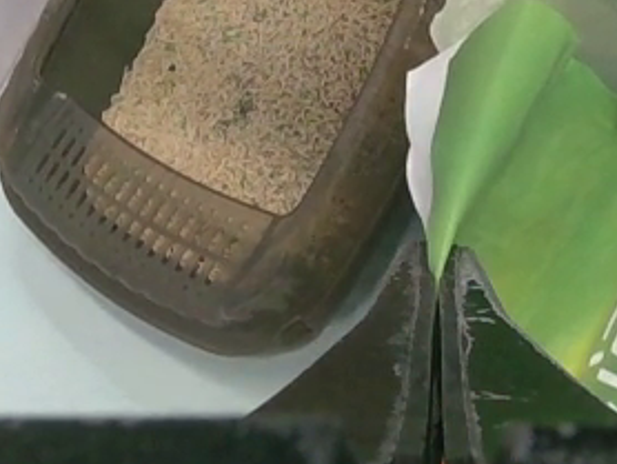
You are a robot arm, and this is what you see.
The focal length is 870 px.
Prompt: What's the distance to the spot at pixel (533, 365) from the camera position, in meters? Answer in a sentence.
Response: The depth of the spot at pixel (533, 365) is 0.088m.

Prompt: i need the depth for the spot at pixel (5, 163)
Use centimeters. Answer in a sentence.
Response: The distance from the camera to the spot at pixel (5, 163) is 51.1cm.

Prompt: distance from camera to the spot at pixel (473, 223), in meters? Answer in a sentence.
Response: The z-distance from the camera to the spot at pixel (473, 223) is 0.150m.

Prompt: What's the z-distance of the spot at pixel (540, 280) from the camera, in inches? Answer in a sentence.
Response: Seen from the camera, the spot at pixel (540, 280) lies at a depth of 6.8in.

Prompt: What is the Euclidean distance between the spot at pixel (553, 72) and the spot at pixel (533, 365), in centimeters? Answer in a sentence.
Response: Taking depth into account, the spot at pixel (553, 72) and the spot at pixel (533, 365) are 8.2cm apart.

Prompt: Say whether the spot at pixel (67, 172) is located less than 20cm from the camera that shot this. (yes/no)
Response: No.

